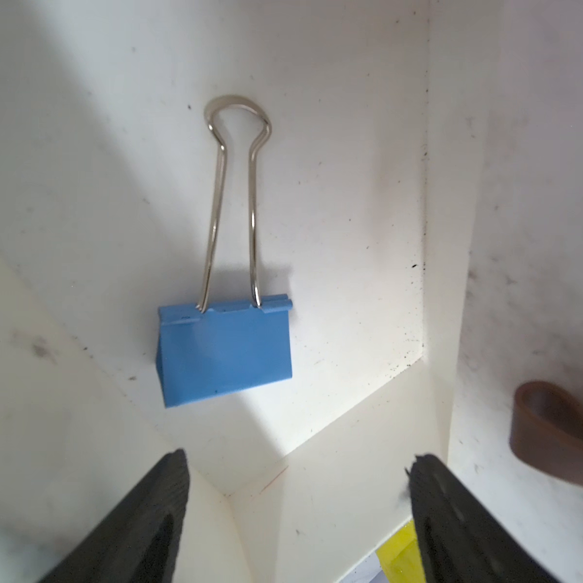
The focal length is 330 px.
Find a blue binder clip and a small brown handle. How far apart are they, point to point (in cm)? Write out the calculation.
Blue binder clip: at (225, 345), depth ≈ 12.8 cm
Small brown handle: at (558, 440), depth ≈ 7.2 cm
Gap in the image plane ≈ 8.8 cm
Depth gap = 12.8 - 7.2 = 5.6 cm
Straight-line distance = √(gap in the image plane² + depth gap²) = √(8.8² + 5.6²) = 10.4 cm
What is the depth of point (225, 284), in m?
0.137
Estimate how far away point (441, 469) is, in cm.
8.3
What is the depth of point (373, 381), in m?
0.219
